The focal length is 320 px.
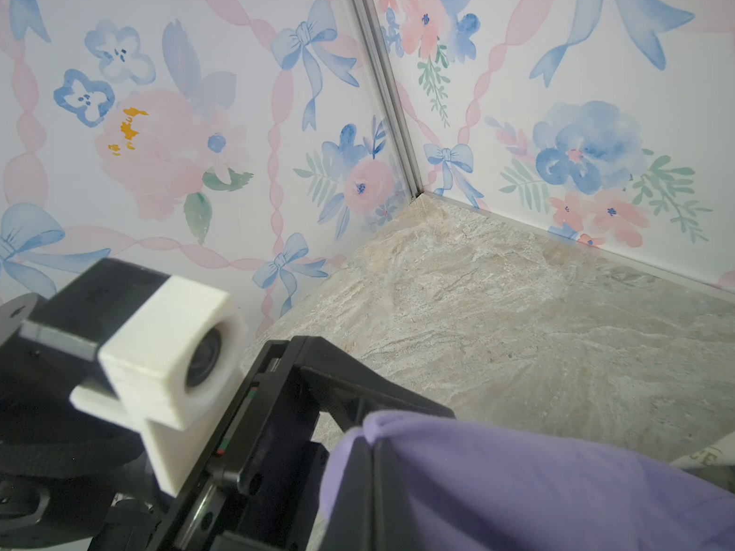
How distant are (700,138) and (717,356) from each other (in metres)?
0.237

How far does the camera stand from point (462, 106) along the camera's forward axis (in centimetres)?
58.0

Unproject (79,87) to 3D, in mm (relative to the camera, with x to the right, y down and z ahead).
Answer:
(-395, -243, 438)

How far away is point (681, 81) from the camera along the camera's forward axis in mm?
337

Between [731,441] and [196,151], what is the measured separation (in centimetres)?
73.4

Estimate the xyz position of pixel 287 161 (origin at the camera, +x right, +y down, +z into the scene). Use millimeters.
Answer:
(-161, -216, 638)

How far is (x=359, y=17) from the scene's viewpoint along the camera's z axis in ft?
1.973

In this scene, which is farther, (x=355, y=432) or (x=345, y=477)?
(x=355, y=432)

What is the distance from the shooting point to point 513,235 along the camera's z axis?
60.0 cm

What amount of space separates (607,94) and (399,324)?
0.423 metres

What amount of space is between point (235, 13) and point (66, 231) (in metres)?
0.412

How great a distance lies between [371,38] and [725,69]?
1.728 feet

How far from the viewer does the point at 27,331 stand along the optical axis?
8.0 cm

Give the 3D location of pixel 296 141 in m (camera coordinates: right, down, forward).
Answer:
(-0.142, -0.251, 0.633)

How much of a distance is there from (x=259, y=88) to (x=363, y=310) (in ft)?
1.380

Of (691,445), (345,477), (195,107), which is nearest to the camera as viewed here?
(345,477)

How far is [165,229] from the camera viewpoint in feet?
1.839

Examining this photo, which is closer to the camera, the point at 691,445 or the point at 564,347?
the point at 691,445

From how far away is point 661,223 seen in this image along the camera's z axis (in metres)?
0.434

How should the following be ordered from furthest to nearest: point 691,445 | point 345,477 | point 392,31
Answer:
point 392,31, point 691,445, point 345,477

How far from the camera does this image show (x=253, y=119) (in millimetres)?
575

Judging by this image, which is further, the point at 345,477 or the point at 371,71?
the point at 371,71

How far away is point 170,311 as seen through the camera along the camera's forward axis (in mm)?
89
